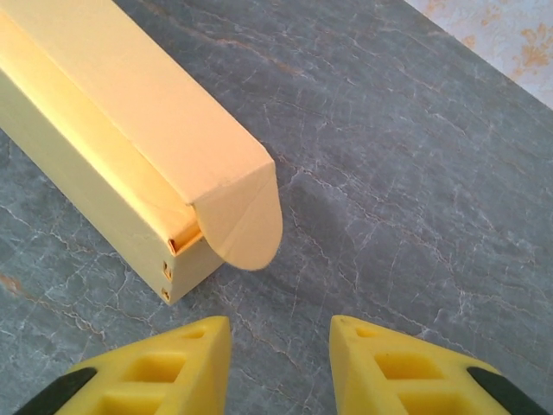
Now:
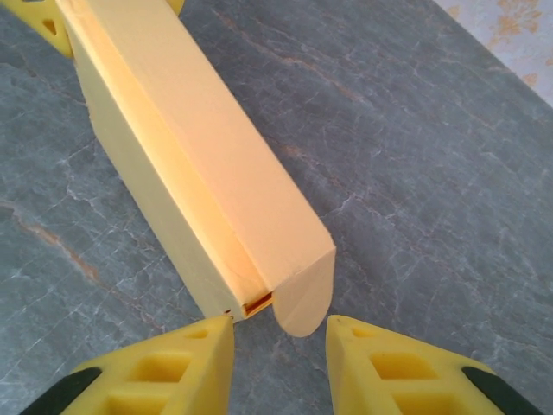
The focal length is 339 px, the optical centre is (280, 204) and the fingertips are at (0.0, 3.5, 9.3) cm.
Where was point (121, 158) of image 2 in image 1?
[35, 149]
